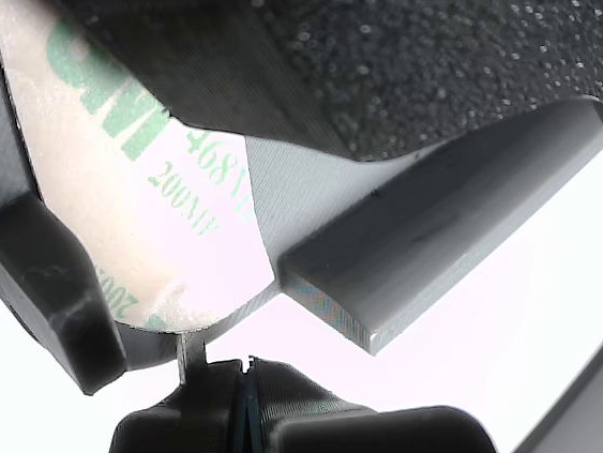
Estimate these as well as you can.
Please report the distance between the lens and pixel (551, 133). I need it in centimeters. The depth is 15.0 cm.
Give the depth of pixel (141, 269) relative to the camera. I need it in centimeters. Estimated at 10.1 cm.
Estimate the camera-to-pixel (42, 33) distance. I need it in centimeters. Around 7.2 cm.
